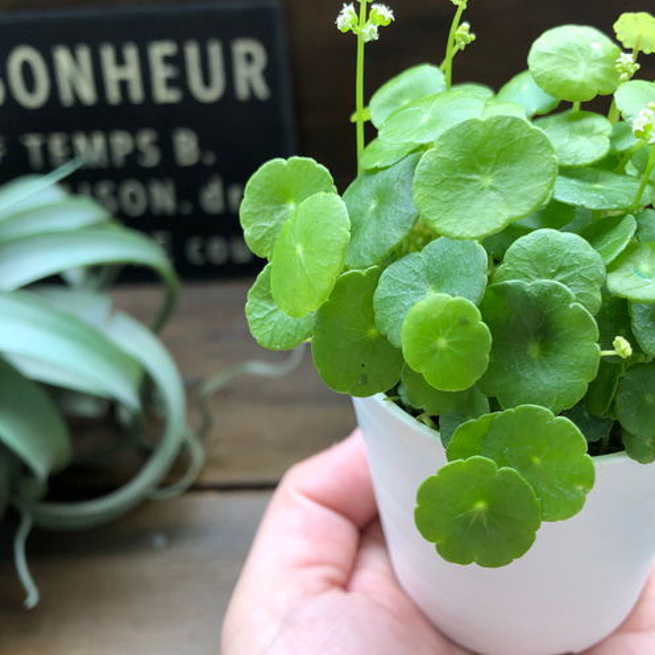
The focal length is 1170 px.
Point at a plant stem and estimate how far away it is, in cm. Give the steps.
Pixel: (360, 88)
Endpoints: (359, 174), (361, 1)
Apparent span = √((361 − 359)² + (174 − 1)²) = 173 px
Actual span ≈ 3.8 cm
Depth = focal length × actual span ÷ apparent span = 1170 × 3.8 ÷ 173 = 25.7 cm
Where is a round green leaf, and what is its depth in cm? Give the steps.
Pixel: (484, 177)
Endpoints: (418, 208), (550, 144)
Apparent span = √((550 − 418)² + (208 − 144)²) = 147 px
Actual span ≈ 2.8 cm
Depth = focal length × actual span ÷ apparent span = 1170 × 2.8 ÷ 147 = 22.3 cm
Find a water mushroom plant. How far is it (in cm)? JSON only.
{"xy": [526, 272], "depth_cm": 23.1}
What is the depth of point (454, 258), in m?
0.229
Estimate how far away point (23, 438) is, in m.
0.374
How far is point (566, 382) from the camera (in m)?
0.226
